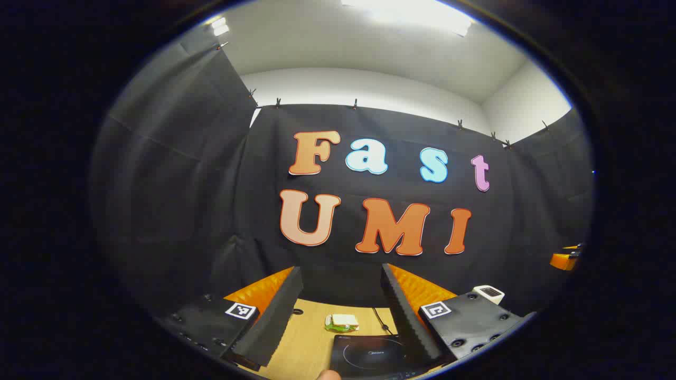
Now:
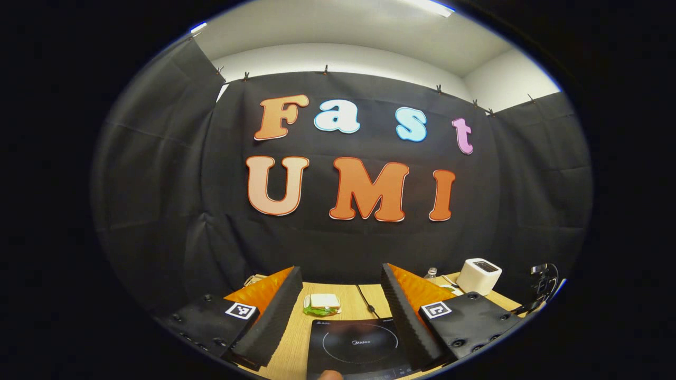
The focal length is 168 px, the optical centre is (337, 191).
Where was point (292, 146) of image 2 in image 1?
[325, 183]
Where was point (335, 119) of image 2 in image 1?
[364, 159]
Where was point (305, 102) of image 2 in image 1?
[337, 139]
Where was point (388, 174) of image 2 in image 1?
[411, 214]
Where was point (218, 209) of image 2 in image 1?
[248, 234]
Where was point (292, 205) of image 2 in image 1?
[322, 237]
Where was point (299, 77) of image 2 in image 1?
[330, 110]
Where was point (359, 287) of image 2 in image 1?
[375, 309]
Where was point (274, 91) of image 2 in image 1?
[307, 123]
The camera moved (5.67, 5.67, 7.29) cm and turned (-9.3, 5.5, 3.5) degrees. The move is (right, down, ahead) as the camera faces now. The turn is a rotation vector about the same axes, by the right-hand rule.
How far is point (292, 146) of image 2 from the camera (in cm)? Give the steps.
Match in image 1: (325, 183)
Lens distortion: too large to triangulate
Depth: about 68.5 cm
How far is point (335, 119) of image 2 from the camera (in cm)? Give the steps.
Match in image 1: (364, 159)
Lens distortion: too large to triangulate
Depth: about 69.2 cm
